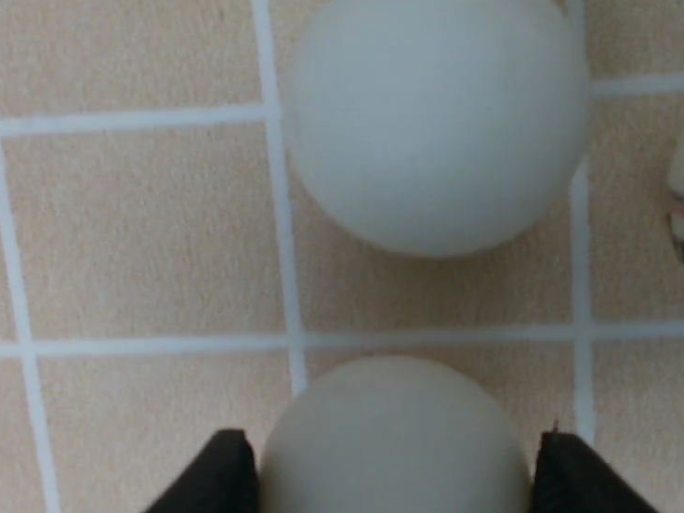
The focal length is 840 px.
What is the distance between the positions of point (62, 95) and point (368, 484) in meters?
0.082

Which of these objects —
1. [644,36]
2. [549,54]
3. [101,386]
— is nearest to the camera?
[549,54]

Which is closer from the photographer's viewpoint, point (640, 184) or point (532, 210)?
point (532, 210)

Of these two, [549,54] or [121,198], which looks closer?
[549,54]

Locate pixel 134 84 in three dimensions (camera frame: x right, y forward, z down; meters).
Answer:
(-0.033, 0.138, -0.028)

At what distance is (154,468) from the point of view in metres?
0.149

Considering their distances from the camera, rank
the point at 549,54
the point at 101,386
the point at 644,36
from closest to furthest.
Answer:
1. the point at 549,54
2. the point at 644,36
3. the point at 101,386

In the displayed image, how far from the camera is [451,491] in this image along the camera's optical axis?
0.101m

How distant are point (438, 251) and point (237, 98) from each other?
47 mm

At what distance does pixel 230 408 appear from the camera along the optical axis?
5.70 inches

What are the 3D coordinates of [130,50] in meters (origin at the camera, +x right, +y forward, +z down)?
(-0.034, 0.137, -0.033)

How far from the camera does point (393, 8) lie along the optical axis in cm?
10.0

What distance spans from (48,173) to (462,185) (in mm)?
76

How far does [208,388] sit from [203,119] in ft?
0.149

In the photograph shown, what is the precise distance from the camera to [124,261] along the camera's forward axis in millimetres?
143

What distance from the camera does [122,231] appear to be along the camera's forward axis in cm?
14.2

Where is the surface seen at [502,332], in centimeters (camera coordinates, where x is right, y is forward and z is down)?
(2.6, 13.5, 1.2)

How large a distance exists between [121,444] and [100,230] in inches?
1.50

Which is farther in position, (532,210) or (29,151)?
(29,151)

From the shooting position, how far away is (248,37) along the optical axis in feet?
0.440

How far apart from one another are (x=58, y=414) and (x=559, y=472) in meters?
0.091

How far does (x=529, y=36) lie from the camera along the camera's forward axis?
9.7 cm

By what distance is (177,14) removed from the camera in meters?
0.135
